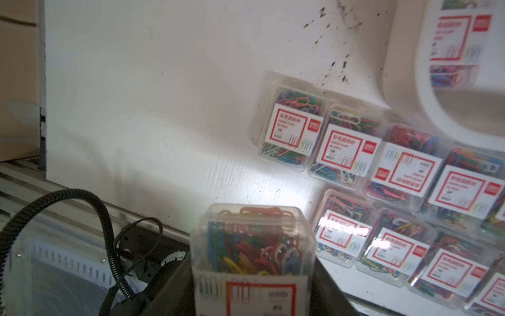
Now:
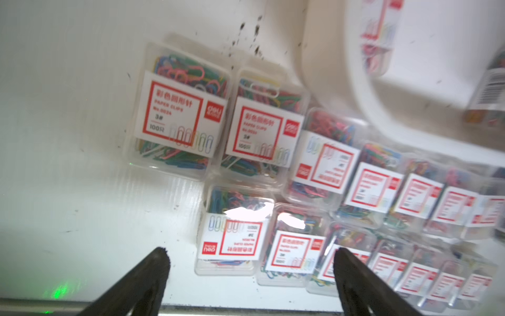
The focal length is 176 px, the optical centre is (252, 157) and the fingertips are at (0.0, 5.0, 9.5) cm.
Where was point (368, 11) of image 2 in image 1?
[449, 40]
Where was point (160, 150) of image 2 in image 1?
[274, 150]
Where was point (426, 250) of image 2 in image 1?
out of view
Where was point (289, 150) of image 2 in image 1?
[366, 163]
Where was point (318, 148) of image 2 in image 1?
[396, 156]
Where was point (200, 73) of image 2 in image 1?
[306, 101]
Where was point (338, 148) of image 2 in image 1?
[417, 156]
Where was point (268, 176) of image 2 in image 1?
[345, 183]
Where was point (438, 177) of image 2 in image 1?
out of view
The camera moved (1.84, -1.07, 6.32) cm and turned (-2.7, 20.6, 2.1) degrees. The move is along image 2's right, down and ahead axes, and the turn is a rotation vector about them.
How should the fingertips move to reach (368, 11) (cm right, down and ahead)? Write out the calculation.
Match in image 1: (449, 40)
Lens distortion: small
Corrected for the turn = (449, 40) rotated by (2.7, -20.6, -2.1) degrees = (344, 55)
Parallax in y = 55 − 11 = 44 px
Pixels from centre = 55 − 157 = -102 px
Depth = (focal length × move down − pixels from centre × move ahead) / parallax = (176 × (-1.07) − (-102) × 6.32) / 44 = (-188.32 − (-644.64)) / 44 = 456.32 / 44 = 10.4 cm
Right of the camera ≈ 6.9 cm
Down from the camera ≈ -8.0 cm
Offset = (right, down, depth) − fingertips = (6.9, -8.0, 10.4) − (0.0, 5.0, 9.5) = (6.9, -13.0, 0.9) cm
Is that point where the fingertips would close? no
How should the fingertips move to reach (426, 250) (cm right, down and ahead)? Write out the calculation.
Match in image 1: out of view, so can't triangulate
Depth ≈ 18.9 cm
Right of the camera ≈ 18.7 cm
Down from the camera ≈ 9.4 cm
Offset = (right, down, depth) − fingertips = (18.7, 9.4, 18.9) − (0.0, 5.0, 9.5) = (18.7, 4.4, 9.4) cm
Is that point where the fingertips would close? no
